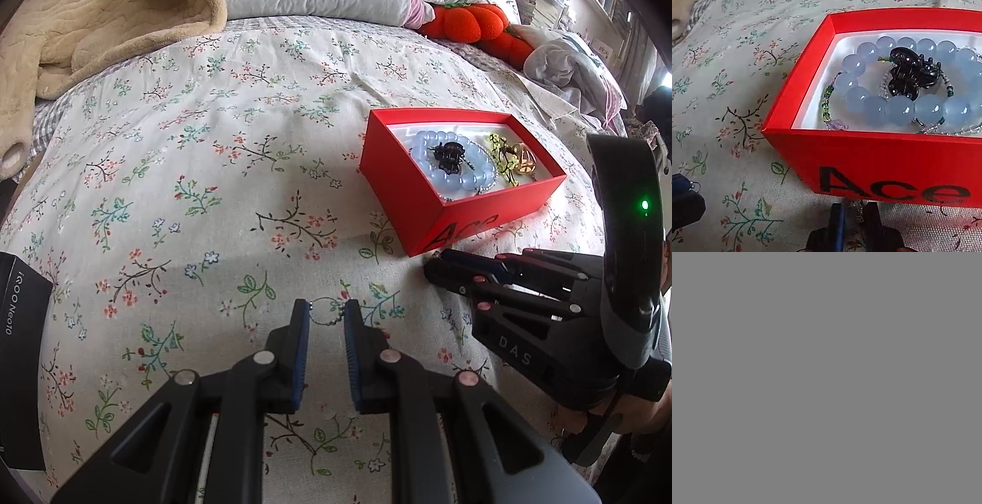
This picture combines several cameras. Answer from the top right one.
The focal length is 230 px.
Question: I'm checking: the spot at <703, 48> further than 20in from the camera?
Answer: No.

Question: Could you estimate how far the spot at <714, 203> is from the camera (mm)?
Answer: 137mm.

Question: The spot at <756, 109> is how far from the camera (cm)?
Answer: 17.5cm.

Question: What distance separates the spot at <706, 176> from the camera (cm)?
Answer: 15.2cm.

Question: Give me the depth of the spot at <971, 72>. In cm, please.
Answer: 9.2cm.

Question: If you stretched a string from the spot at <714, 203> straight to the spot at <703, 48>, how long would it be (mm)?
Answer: 255mm.

